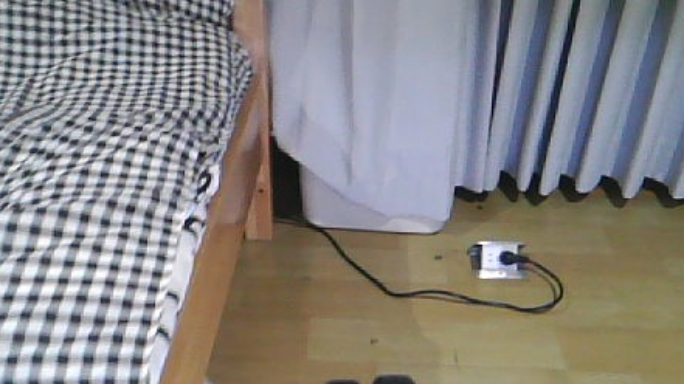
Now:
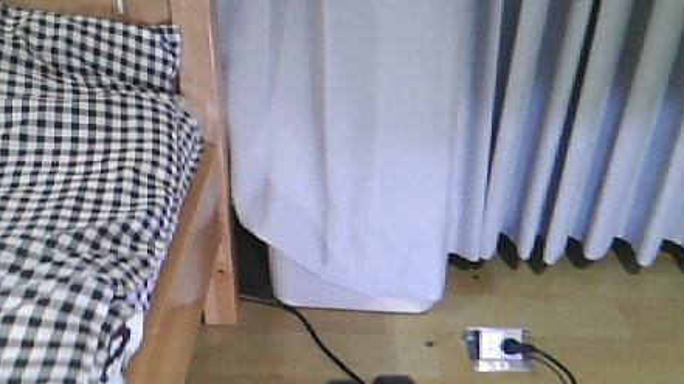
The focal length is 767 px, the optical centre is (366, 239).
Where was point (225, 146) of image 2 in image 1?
[268, 79]
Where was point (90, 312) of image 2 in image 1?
[185, 154]
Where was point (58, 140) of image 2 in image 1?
[142, 54]
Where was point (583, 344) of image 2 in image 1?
[571, 259]
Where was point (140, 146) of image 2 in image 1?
[206, 60]
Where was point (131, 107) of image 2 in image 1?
[198, 32]
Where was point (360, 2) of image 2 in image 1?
out of view
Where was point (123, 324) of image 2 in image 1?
[206, 170]
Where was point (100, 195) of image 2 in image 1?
[178, 93]
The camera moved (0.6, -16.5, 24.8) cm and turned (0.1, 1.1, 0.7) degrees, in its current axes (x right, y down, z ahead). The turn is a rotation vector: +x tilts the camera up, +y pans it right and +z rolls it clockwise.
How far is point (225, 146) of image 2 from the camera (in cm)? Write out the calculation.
Match in image 1: (268, 79)
Lens distortion: small
Without the rotation = (268, 79) rotated by (-0.1, -1.1, -0.7) degrees = (251, 81)
Parallax in y = 81 - 146 = -65 px
Pixels from centre = 81 - 239 = -158 px
Depth = (focal length * move down - pixels from centre * move ahead) / parallax = (767 * (-16.5) - (-158) * 24.8) / (-65) = (-12655.5 - (-3918.4)) / (-65) = -8737.1 / (-65) = 134.4 cm
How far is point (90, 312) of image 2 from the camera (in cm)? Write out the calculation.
Match in image 1: (185, 154)
Lens distortion: small
Without the rotation = (185, 154) rotated by (-0.1, -1.1, -0.7) degrees = (168, 157)
Parallax in y = 157 - 312 = -155 px
Pixels from centre = 157 - 239 = -82 px
Depth = (focal length * move down - pixels from centre * move ahead) / parallax = (767 * (-16.5) - (-82) * 24.8) / (-155) = (-12655.5 - (-2033.6)) / (-155) = -10621.9 / (-155) = 68.5 cm
